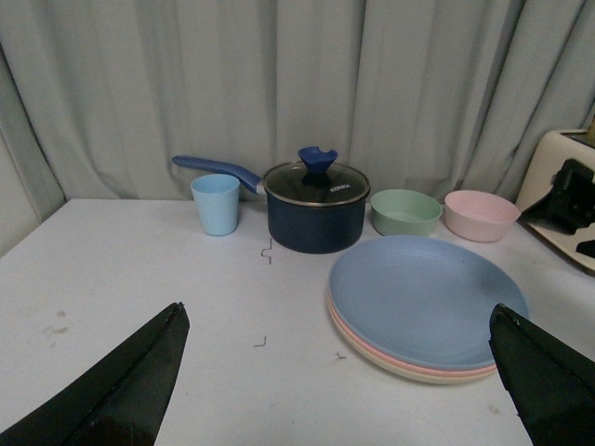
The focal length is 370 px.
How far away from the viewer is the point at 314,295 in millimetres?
491

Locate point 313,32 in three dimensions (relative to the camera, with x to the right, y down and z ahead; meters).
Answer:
(0.023, -0.280, 0.526)

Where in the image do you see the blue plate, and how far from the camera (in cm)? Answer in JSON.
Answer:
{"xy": [423, 297], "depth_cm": 47.4}

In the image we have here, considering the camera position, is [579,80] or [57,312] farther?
[579,80]

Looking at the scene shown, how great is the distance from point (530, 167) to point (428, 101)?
0.226m

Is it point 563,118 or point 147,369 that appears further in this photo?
point 563,118

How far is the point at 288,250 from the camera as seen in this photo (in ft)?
1.903

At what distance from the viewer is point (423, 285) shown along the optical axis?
49.1 cm

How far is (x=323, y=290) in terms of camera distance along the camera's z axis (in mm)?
501

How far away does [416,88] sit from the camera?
1.884ft

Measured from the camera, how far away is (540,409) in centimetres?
8.2

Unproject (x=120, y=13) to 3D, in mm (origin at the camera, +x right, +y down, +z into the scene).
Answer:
(-247, -300, 512)

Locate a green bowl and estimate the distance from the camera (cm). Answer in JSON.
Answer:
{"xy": [406, 210], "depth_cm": 67.3}

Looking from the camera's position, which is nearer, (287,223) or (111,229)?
(287,223)

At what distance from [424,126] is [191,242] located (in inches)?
17.04

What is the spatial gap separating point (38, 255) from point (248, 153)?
0.362 m

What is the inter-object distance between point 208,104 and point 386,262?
36.9 cm

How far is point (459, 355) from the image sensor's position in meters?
0.393

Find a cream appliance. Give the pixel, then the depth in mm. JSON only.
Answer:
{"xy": [558, 177], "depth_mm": 381}

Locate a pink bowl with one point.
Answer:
(481, 214)

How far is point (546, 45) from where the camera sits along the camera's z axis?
1.808ft
